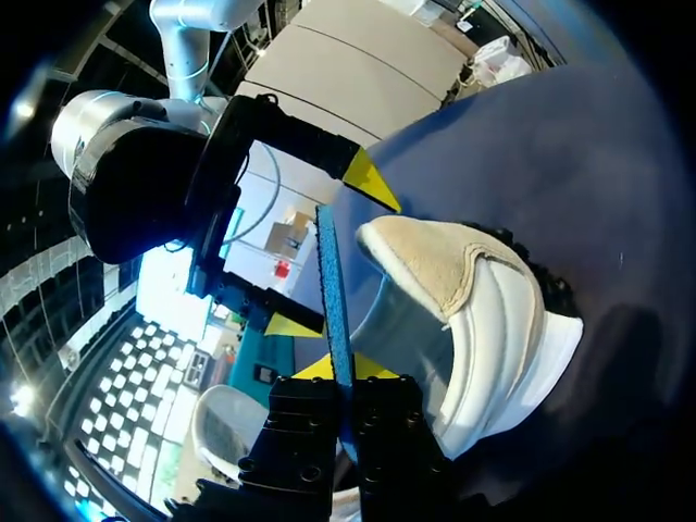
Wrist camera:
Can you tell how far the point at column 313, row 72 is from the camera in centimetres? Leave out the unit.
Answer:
151.1
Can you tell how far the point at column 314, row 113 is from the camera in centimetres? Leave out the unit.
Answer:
170.1
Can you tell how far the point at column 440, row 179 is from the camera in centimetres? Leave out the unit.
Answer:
26.6
